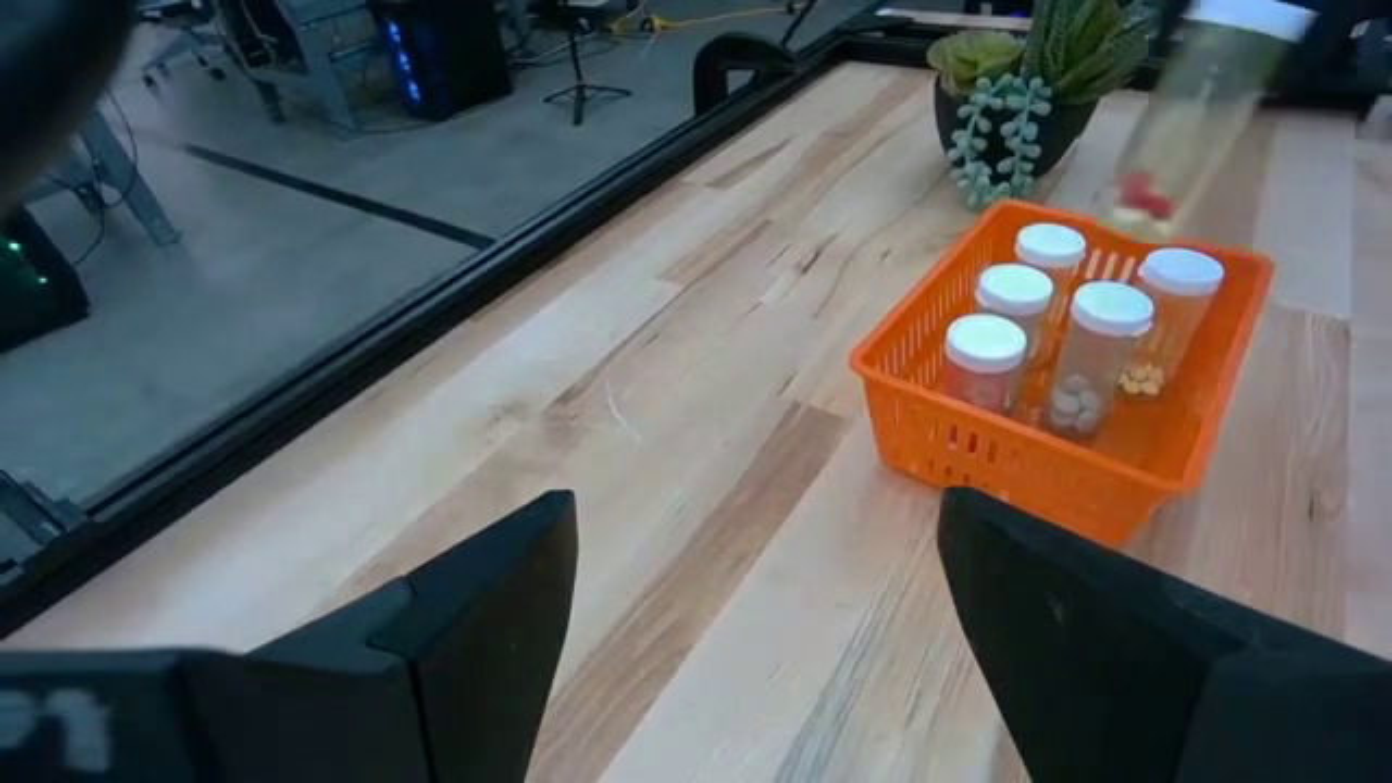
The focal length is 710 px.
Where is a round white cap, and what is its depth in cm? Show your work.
Location: (988, 340)
Edges: (947, 343), (1025, 343)
Apparent size = 1025 - 947 = 78 px
True size: about 2.7 cm
Distance = focal length * true size / apparent size = 710 * 2.7 / 78 = 24.6 cm
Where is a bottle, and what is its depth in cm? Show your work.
Location: (1110, 312)
Edges: (1064, 345), (1121, 373)
Apparent size = sqrt((1121 - 1064)^2 + (373 - 345)^2) = 64 px
True size: about 2.3 cm
Distance = focal length * true size / apparent size = 710 * 2.3 / 64 = 25.5 cm
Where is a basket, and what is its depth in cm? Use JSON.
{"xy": [1095, 486], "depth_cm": 21.7}
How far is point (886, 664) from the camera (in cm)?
22.8
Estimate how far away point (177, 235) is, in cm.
259.4
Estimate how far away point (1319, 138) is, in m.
0.478
